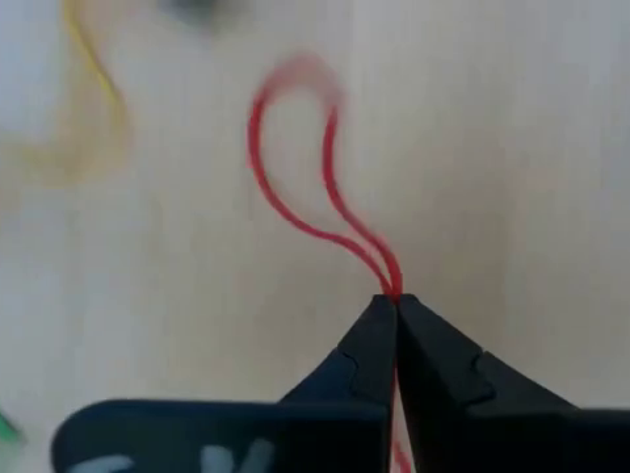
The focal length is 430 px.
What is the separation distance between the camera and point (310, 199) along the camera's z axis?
133 millimetres

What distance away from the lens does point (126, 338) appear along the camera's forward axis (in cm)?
15.0

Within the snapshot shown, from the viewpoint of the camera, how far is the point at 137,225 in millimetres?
149

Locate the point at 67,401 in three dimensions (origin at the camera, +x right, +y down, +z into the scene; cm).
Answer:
(-8.9, 5.9, 15.7)

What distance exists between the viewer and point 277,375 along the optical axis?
0.137 meters

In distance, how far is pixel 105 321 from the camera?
152mm

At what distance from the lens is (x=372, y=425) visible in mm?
34

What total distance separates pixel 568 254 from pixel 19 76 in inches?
7.64

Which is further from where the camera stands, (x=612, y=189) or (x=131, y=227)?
(x=131, y=227)

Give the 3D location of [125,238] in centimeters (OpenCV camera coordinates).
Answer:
(-6.5, 0.1, 15.0)

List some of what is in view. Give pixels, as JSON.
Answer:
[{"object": "red rubber band", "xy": [298, 171]}]

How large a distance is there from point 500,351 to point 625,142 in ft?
0.222

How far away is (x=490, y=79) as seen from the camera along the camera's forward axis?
0.393 ft

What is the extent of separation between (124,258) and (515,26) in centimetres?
14.4

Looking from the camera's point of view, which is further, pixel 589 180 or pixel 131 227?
pixel 131 227

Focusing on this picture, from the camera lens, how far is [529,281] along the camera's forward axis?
11.8cm

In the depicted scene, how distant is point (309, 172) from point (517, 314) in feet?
0.246

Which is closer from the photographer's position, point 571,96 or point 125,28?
point 571,96
